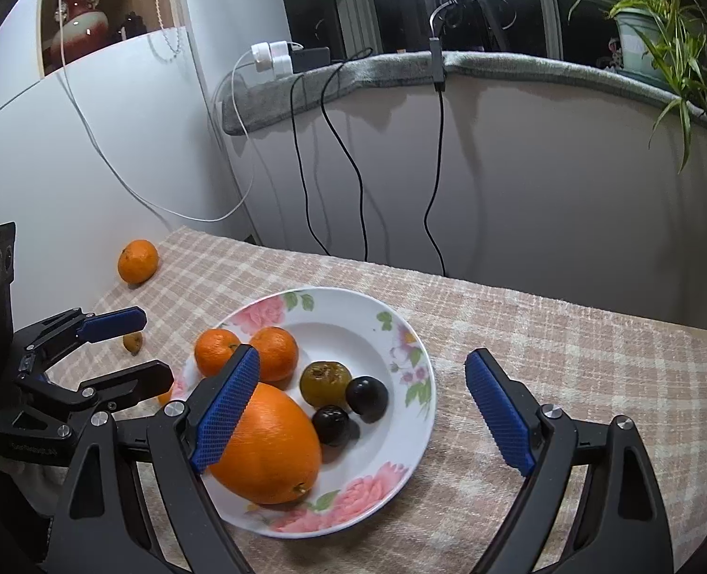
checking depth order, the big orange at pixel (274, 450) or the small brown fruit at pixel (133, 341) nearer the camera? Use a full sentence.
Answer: Comparing how far the big orange at pixel (274, 450) and the small brown fruit at pixel (133, 341) are from the camera, the nearer is the big orange.
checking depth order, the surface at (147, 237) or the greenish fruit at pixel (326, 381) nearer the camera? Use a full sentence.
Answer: Comparing how far the surface at (147, 237) and the greenish fruit at pixel (326, 381) are from the camera, the nearer is the greenish fruit at pixel (326, 381).
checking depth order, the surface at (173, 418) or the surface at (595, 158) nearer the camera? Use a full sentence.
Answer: Comparing how far the surface at (173, 418) and the surface at (595, 158) are from the camera, the nearer is the surface at (173, 418).
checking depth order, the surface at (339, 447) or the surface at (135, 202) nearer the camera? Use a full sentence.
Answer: Comparing how far the surface at (339, 447) and the surface at (135, 202) are from the camera, the nearer is the surface at (339, 447).
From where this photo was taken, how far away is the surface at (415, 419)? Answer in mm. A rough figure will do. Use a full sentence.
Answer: The surface at (415, 419) sits 139 millimetres from the camera.
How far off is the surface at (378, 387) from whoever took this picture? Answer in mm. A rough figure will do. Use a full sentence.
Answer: The surface at (378, 387) has a depth from the camera of 158 millimetres.
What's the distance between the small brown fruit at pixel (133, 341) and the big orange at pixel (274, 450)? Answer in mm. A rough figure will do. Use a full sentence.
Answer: The distance of the small brown fruit at pixel (133, 341) from the big orange at pixel (274, 450) is about 245 millimetres.
